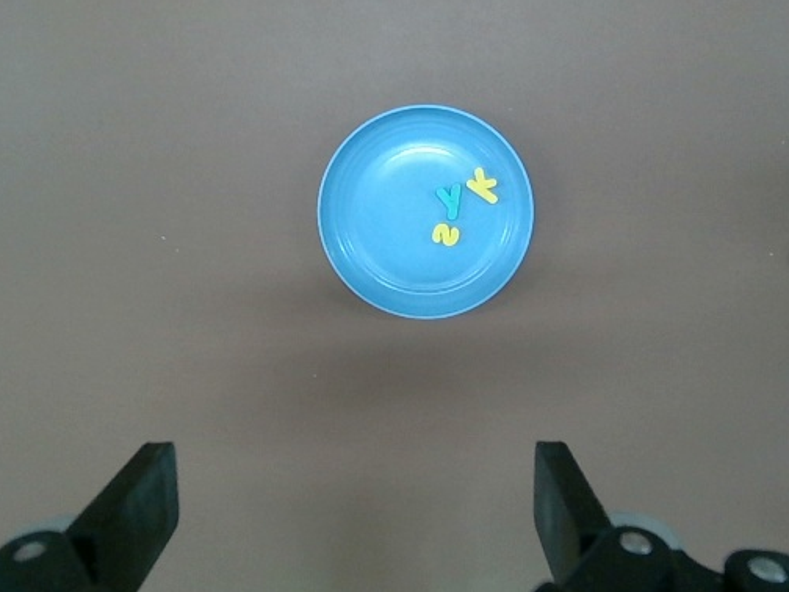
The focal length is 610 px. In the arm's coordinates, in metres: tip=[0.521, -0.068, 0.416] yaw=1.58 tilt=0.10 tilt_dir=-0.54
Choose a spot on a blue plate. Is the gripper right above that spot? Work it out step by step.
Blue plate: pixel (425, 235)
Spot straight below the gripper: (409, 214)
Error right in the picture ≈ 0.015 m
Error up in the picture ≈ -0.020 m
Picture right, in the arm's axes = (cos(yaw), sin(yaw)) = (cos(1.58), sin(1.58)) = (-0.009, 1.000)
Picture up, in the arm's axes = (-sin(yaw), cos(yaw)) = (-1.000, -0.009)
Move = error right × picture right + error up × picture up = 0.015 × (-0.009, 1.000) + (-0.020) × (-1.000, -0.009) = (0.020, 0.015) m
New position = tip + move = (0.521, -0.068) + (0.020, 0.015) = (0.541, -0.053) m
Length of the move = √(0.020² + 0.015²) = 0.025 m
Lined up (within 0.02 m)? 0.025 ≥ 0.02, so no
